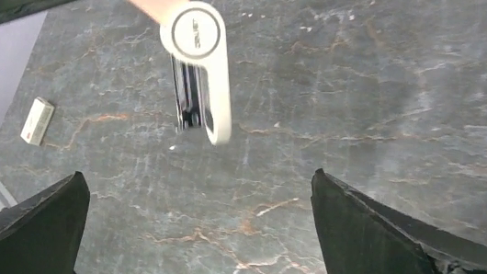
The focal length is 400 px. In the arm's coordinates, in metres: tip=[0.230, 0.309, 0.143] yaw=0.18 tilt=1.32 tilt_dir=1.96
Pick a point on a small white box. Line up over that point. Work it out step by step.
Small white box: at (40, 112)
Where the gripper would land: (337, 221)
Error right in the picture ≈ -0.362 m
Error up in the picture ≈ 0.171 m
Picture right, in the arm's axes = (cos(yaw), sin(yaw)) = (cos(0.18), sin(0.18)) = (0.984, 0.179)
Picture up, in the arm's axes = (-sin(yaw), cos(yaw)) = (-0.179, 0.984)
Move = error right × picture right + error up × picture up = -0.362 × (0.984, 0.179) + 0.171 × (-0.179, 0.984) = (-0.387, 0.103) m
Goal = tip + move = (0.230, 0.309) + (-0.387, 0.103) = (-0.157, 0.412) m
Distance to move = √((-0.387)² + 0.103²) = 0.400 m
Lined up to begin with (within 0.02 m)? 0.400 ≥ 0.02, so no
